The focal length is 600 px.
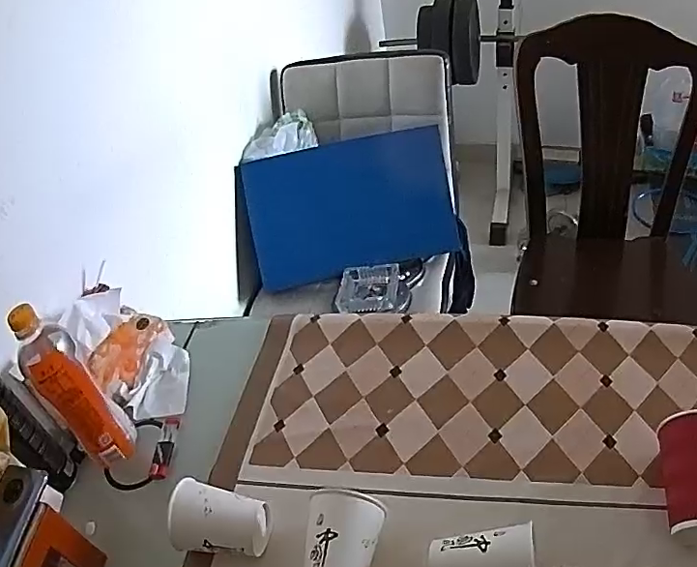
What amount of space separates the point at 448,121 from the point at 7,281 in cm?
100.6

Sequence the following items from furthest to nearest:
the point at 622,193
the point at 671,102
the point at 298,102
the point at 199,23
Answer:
1. the point at 671,102
2. the point at 298,102
3. the point at 622,193
4. the point at 199,23

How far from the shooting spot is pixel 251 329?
0.804m

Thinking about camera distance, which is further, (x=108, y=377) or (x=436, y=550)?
(x=108, y=377)

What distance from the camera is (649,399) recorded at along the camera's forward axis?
1.919ft

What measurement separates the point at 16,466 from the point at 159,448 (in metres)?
0.187

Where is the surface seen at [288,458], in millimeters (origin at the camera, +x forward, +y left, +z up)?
(626, 68, -186)

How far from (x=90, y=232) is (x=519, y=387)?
0.632 meters

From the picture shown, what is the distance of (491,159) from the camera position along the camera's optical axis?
253.7 cm

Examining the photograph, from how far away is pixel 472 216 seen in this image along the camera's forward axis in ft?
7.320

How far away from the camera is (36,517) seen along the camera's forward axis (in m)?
0.493

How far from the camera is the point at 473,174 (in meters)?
2.487

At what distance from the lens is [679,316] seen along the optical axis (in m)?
1.135

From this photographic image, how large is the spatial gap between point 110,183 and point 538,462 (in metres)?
0.722

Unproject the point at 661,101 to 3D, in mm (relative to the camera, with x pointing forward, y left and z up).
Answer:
(1871, -1059, 724)

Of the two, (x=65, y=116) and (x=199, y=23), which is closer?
(x=65, y=116)

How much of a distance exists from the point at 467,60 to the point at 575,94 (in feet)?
2.239

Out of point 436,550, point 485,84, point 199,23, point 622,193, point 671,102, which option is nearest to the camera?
point 436,550

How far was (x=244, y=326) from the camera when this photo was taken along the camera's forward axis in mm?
811

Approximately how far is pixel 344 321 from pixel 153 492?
1.052 ft

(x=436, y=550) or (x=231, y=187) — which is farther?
(x=231, y=187)

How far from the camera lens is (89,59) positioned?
77.5cm

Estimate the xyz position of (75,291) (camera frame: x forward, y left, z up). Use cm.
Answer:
(78.9, 38.9, 1.1)
